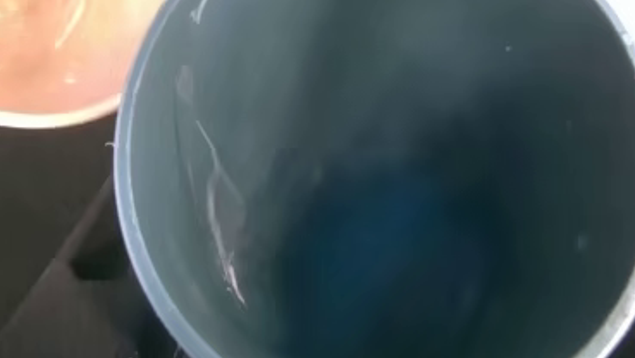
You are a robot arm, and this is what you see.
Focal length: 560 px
> Is the spot at (x=2, y=117) less than 5 cm away from where the picture was taken? True or false?
False
> Work out whether the spot at (x=274, y=136) or the spot at (x=527, y=57) is the more distant one.
The spot at (x=274, y=136)
> Tell which is farther away: the teal cup located at (x=391, y=162) or the spot at (x=271, y=45).
The teal cup located at (x=391, y=162)
> Could you check if the spot at (x=589, y=71) is closer to the camera than 4.8 cm? True or false?
False
> Could you estimate how far the spot at (x=157, y=45) is from the camera in cm?
Roughly 7.9 cm
> Now find how far the spot at (x=506, y=271) is from the teal cup located at (x=391, y=162). (in cm)
Roughly 3.4 cm
> I'd like the distance from the camera to the spot at (x=506, y=271). (in cm)
Roughly 11.4 cm
